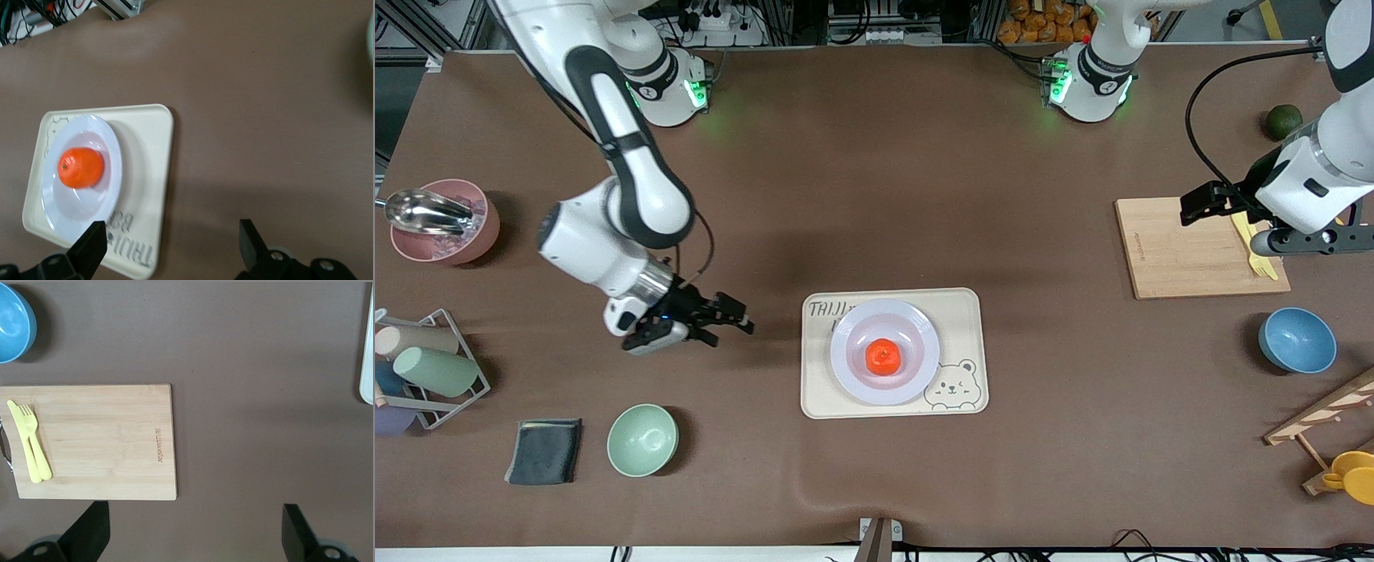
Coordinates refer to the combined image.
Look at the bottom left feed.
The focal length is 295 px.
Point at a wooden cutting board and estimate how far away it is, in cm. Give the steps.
Position in the image: (98, 440)
Endpoints: (9, 444), (173, 442)
Size in the image = √((173 - 9)² + (444 - 442)²) = 164 px
Actual size ≈ 32.6 cm
Depth = focal length × actual size / size in the image = 295 × 32.6 / 164 = 58.6 cm
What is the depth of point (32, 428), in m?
0.556
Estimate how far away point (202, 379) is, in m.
0.543
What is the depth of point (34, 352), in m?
0.536
